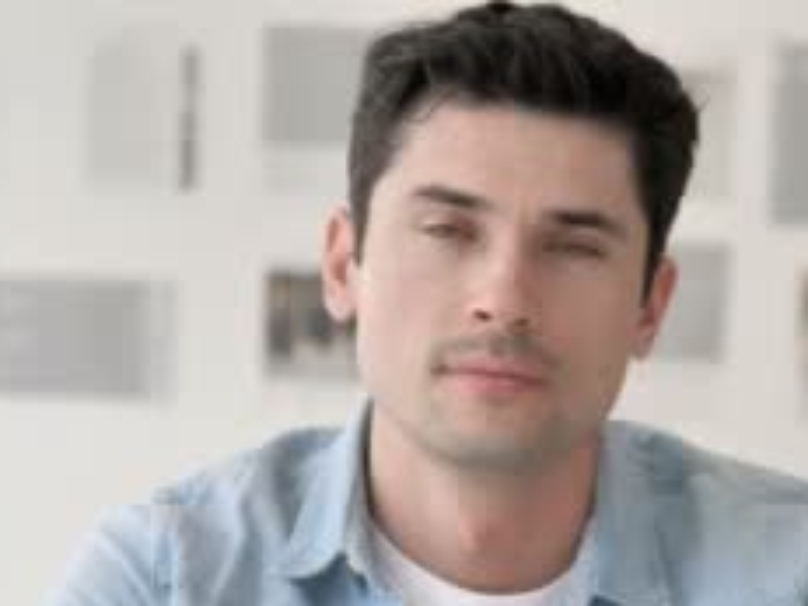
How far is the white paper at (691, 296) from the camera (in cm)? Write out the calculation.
Endpoints: (698, 242), (688, 361)
Physical size ≈ 19.3 cm
Apparent size = √((698 − 688)² + (361 − 242)²) = 119 px
Focal length ≈ 2980 px
Distance from the camera = focal length × physical size / apparent size = 2980 × 19.3 / 119 = 483.3 cm
